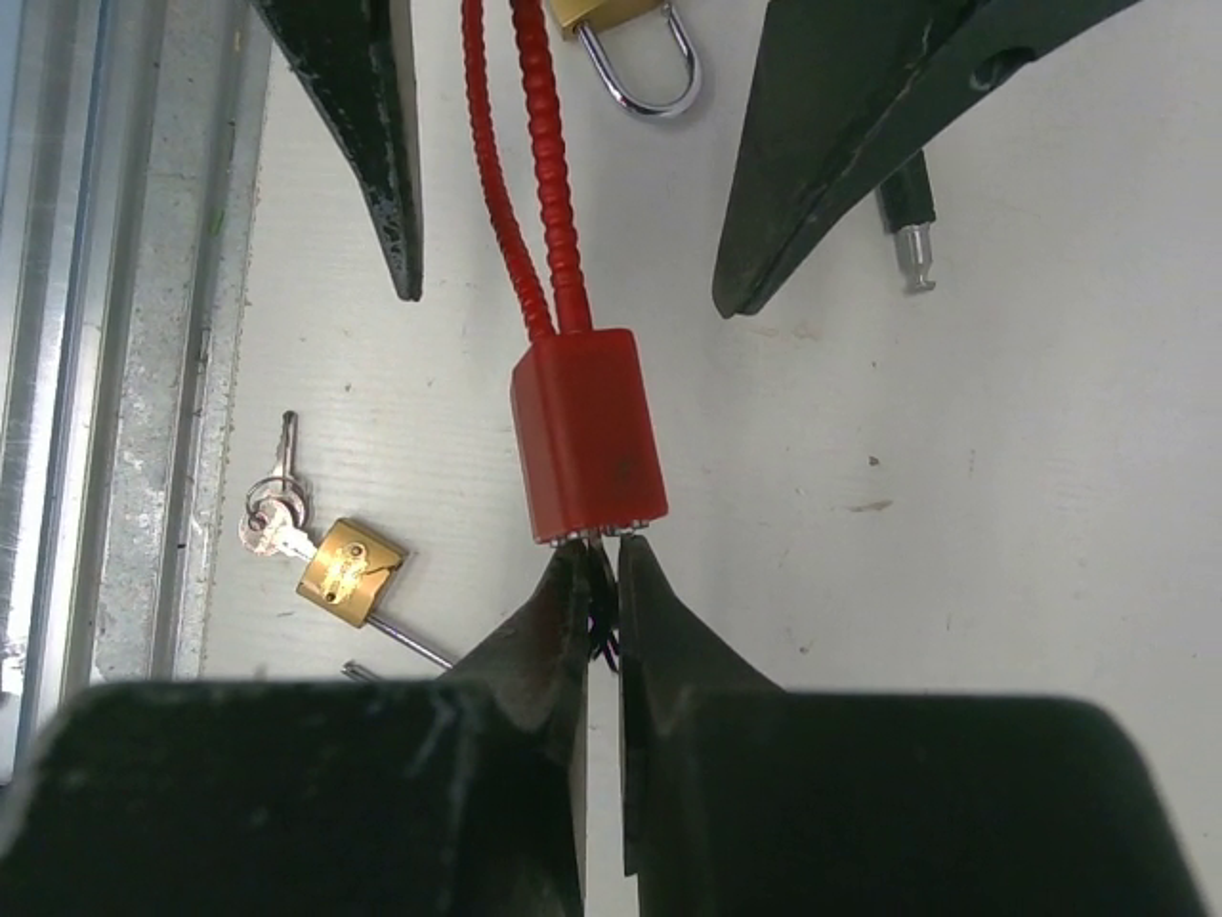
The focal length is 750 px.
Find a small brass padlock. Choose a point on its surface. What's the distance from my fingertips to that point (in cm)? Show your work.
Where the fingertips would meet: at (606, 552), depth ≈ 14.9 cm
Small brass padlock: at (354, 564), depth ≈ 25.3 cm
Forward = object depth - fingertip depth = 25.3 - 14.9 = 10.4 cm
Right of the fingertips ≈ -8.7 cm
Down from the fingertips ≈ 1.7 cm
Straight-line distance = sqrt(forward^2 + right^2 + down^2) = sqrt(10.4^2 + (-8.7)^2 + 1.7^2) = 13.7 cm
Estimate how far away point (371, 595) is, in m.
0.253
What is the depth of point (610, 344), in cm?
11.7
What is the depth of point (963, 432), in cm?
27.0
